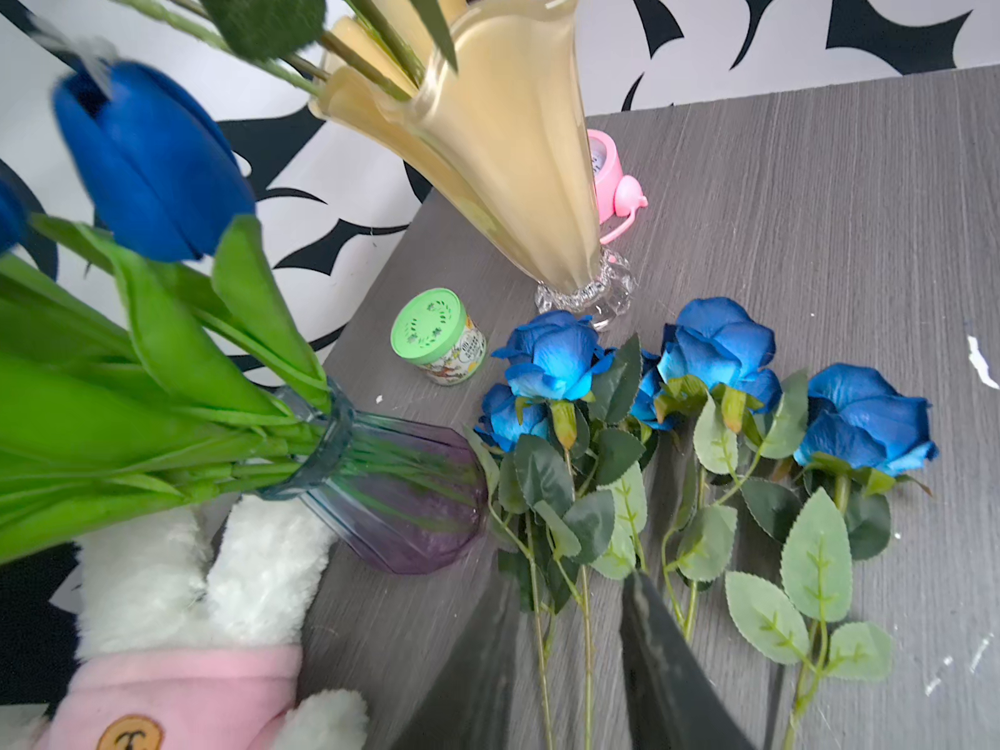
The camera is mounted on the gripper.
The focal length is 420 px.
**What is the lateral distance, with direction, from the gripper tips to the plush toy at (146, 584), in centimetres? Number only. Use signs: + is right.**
-26.3

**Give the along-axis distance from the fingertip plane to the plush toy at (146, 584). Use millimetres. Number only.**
114

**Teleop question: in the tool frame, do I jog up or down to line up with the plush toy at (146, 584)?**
down

